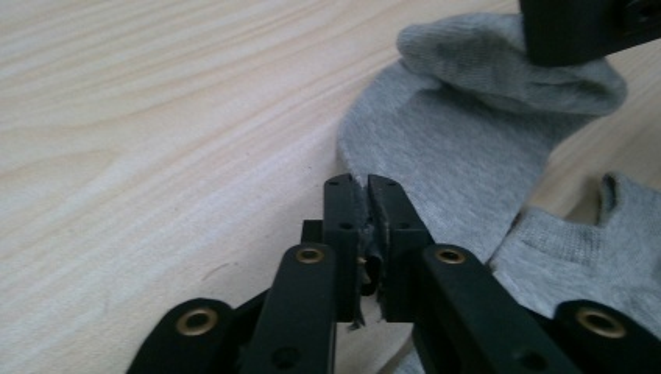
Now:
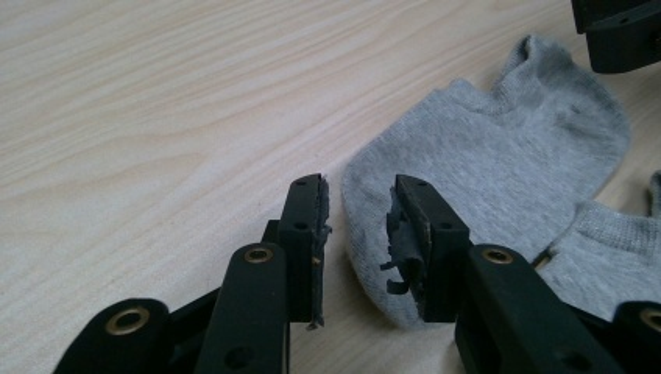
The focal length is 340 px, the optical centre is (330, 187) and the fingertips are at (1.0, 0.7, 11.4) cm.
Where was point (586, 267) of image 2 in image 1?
[526, 284]
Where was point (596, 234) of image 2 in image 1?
[539, 244]
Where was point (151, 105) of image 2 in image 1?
[62, 91]
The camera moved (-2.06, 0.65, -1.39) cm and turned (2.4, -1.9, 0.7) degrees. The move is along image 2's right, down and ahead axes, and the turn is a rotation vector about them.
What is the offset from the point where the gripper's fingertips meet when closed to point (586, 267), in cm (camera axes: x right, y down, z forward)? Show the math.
In image 1: (526, 284)
Lens distortion: small
With the camera's turn undone = (526, 284) rotated by (-2.4, 1.9, -0.7) degrees = (545, 299)
Disparity in x = 545 - 586 = -41 px
Pixels from centre = 545 - 330 = 215 px
Depth = (focal length · move right - pixels from centre · move ahead) / disparity = (340 · (-2.06) - 215 · (-1.39)) / (-41) = (-700.4 - (-298.85)) / (-41) = -401.55 / (-41) = 9.8 cm
Right of the camera = (x - centre x) · depth / focal length = (586 - 330) · 9.8 / 340 = 7.4 cm
Down from the camera = (y - centre y) · depth / focal length = (267 - 187) · 9.8 / 340 = 2.3 cm
From the fingertips = (right, down, depth) - fingertips = (7.4, 2.3, 9.8) - (1.0, 0.7, 11.4) = (6.4, 1.6, -1.6) cm
Is that point where the fingertips would close? no
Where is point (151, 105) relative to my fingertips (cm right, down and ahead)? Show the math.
In image 1: (62, 91)
Lens distortion: small
With the camera's turn undone = (62, 91) rotated by (-2.4, 1.9, -0.7) degrees = (81, 111)
Disparity in x = 81 - 151 = -70 px
Pixels from centre = 81 - 330 = -249 px
Depth = (focal length · move right - pixels from centre · move ahead) / disparity = (340 · (-2.06) - (-249) · (-1.39)) / (-70) = (-700.4 - 346.11) / (-70) = -1046.51 / (-70) = 15.0 cm
Right of the camera = (x - centre x) · depth / focal length = (151 - 330) · 15.0 / 340 = -7.9 cm
Down from the camera = (y - centre y) · depth / focal length = (105 - 187) · 15.0 / 340 = -3.6 cm
From the fingertips = (right, down, depth) - fingertips = (-7.9, -3.6, 15.0) - (1.0, 0.7, 11.4) = (-8.9, -4.3, 3.6) cm
Is that point where the fingertips would close? no
